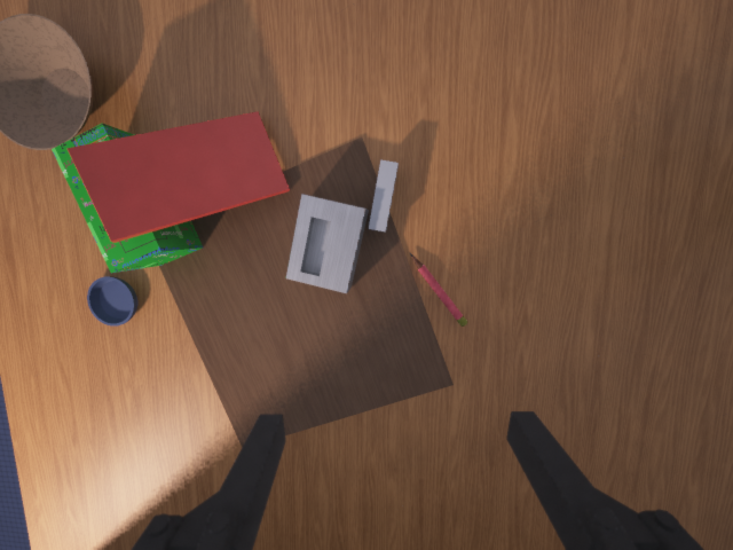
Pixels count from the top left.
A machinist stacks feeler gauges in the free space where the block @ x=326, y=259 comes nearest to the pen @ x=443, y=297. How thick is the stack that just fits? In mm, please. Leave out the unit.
50
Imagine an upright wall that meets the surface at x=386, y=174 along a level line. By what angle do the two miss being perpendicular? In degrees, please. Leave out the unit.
0
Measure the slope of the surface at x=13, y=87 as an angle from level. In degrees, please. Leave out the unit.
42
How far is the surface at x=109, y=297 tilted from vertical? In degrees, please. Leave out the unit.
90
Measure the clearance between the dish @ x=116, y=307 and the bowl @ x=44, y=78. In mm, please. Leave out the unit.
131
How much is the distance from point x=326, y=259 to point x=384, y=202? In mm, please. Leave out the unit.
75
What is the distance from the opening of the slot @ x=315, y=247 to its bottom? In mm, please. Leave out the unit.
12
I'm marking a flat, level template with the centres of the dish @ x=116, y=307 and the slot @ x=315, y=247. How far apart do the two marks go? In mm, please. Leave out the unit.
246
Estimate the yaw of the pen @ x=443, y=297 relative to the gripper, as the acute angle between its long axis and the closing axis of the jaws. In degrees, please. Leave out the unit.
53
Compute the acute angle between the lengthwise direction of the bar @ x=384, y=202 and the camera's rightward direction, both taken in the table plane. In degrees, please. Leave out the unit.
80
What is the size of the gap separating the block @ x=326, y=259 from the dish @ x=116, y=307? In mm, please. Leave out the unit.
183
